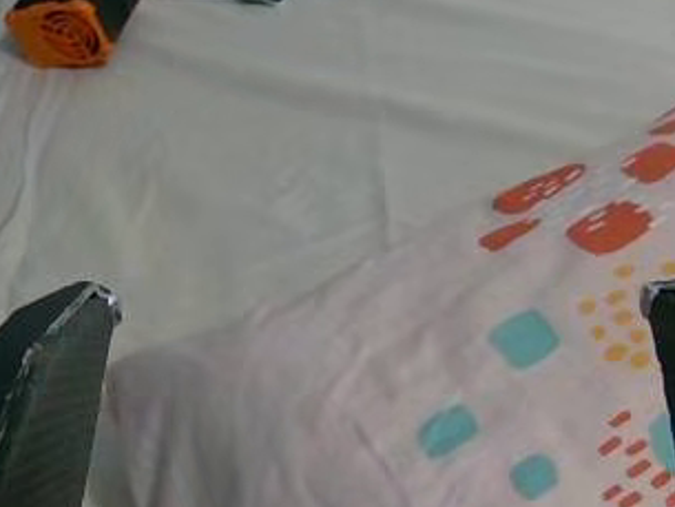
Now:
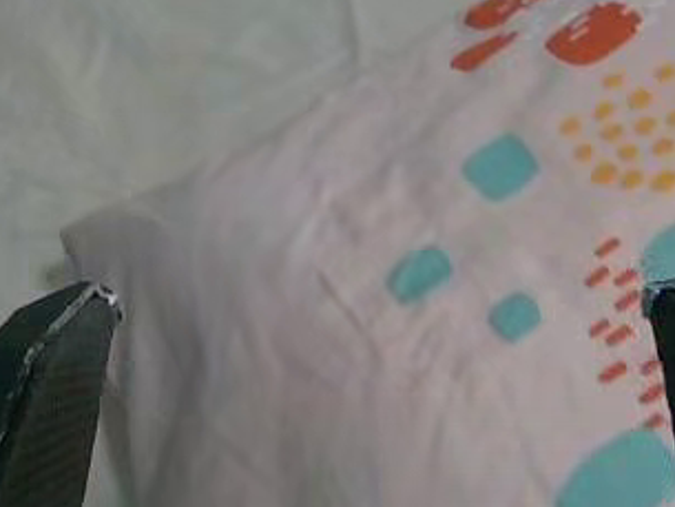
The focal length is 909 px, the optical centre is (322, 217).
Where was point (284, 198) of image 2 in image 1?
[325, 351]
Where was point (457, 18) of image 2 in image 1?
[486, 202]
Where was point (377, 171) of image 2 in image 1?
[411, 334]
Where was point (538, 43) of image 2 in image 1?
[560, 230]
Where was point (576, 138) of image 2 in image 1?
[592, 319]
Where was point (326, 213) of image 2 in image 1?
[363, 368]
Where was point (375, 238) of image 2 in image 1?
[408, 394]
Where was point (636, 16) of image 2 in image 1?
[648, 215]
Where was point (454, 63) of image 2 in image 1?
[483, 241]
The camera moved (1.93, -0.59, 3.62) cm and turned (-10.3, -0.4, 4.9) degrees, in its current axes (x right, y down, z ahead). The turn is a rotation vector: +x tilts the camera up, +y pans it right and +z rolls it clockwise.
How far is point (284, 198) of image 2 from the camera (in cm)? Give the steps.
Match in image 1: (325, 351)
Lens distortion: small
Corrected for the turn = (325, 351) rotated by (10.3, 0.4, -4.9) degrees = (336, 186)
Disparity in x = 336 - 284 = 52 px
Pixels from centre = 336 - 322 = 14 px
Depth = (focal length * move right - pixels from centre * move ahead) / disparity = (909 * 1.93 - 14 * 3.62) / 52 = (1754.37 - 50.68) / 52 = 1703.69 / 52 = 32.8 cm
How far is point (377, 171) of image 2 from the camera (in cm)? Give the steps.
Match in image 1: (411, 334)
Lens distortion: small
Corrected for the turn = (411, 334) rotated by (10.3, 0.4, -4.9) degrees = (420, 162)
Disparity in x = 420 - 377 = 43 px
Pixels from centre = 420 - 322 = 98 px
Depth = (focal length * move right - pixels from centre * move ahead) / disparity = (909 * 1.93 - 98 * 3.62) / 43 = (1754.37 - 354.76) / 43 = 1399.61 / 43 = 32.5 cm
